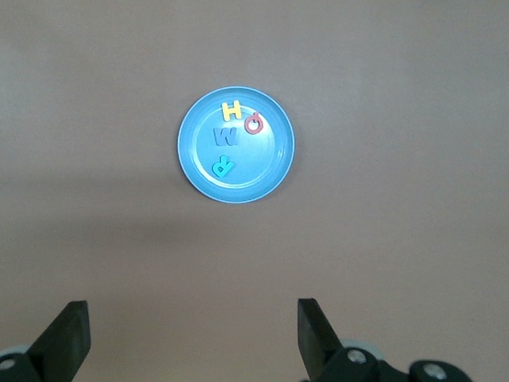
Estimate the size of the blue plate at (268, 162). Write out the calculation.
Actual size ≈ 19.8 cm
Edges: (236, 86), (236, 203)
Apparent size = 203 - 86 = 117 px
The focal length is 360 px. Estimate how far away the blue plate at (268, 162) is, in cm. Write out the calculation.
Depth = focal length * actual size / apparent size = 360 * 19.8 / 117 = 60.9 cm
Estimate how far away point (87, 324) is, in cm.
15.3
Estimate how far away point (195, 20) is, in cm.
60.2
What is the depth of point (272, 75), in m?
0.610
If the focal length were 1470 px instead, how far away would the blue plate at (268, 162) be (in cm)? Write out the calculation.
Depth = focal length * actual size / apparent size = 1470 * 19.8 / 117 = 248.8 cm
